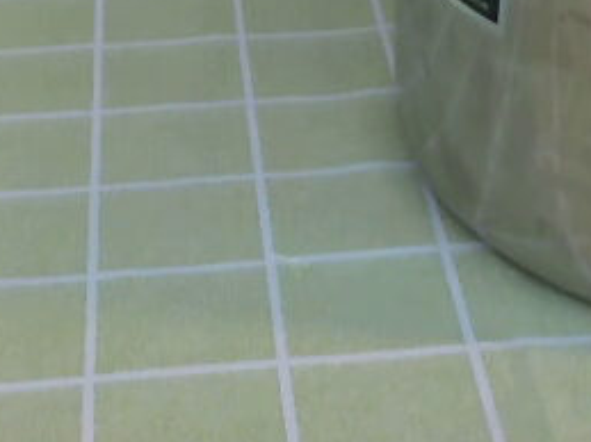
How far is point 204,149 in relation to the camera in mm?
446

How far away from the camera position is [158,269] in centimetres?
39.8

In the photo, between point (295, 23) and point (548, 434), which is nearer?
point (548, 434)

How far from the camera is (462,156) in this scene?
0.387m

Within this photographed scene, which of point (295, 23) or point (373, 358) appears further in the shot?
point (295, 23)

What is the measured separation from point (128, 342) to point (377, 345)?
6.7 centimetres

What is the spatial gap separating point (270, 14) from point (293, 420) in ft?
0.693

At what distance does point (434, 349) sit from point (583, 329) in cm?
4.1

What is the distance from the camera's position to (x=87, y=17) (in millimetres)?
518

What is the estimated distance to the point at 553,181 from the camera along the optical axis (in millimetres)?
357

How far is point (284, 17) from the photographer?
1.684 feet

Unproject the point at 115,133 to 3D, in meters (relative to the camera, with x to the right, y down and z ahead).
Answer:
(-0.059, -0.029, 0.456)

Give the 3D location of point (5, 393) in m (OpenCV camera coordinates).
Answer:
(-0.075, 0.045, 0.360)

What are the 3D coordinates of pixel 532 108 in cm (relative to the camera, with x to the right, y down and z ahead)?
(6.0, -2.9, 34.9)

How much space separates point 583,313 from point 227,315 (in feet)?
0.321

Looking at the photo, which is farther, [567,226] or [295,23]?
[295,23]

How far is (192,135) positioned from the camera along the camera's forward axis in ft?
1.485

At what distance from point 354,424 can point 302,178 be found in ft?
0.356

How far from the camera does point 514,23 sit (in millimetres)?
339

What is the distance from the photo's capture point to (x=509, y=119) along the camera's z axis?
35.9 centimetres

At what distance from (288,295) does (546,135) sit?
0.086 metres
